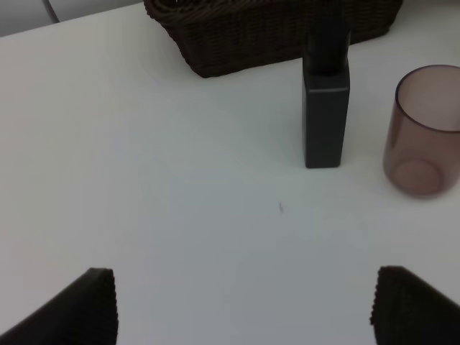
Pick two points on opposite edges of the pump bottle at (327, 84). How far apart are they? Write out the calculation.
True span ≈ 3.5 cm
Edge pixels: (304, 84), (349, 84)
Span in the image = 349 - 304 = 45 px
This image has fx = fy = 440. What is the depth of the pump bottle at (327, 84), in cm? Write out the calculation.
Distance from the camera = focal length * true span / span in the image = 440 * 3.5 / 45 = 34.2 cm
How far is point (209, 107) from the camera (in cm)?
48.8
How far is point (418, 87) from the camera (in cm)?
35.9
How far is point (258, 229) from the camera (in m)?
0.394
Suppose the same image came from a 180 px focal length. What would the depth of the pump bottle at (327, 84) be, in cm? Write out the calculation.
Distance from the camera = focal length * true span / span in the image = 180 * 3.5 / 45 = 14.0 cm
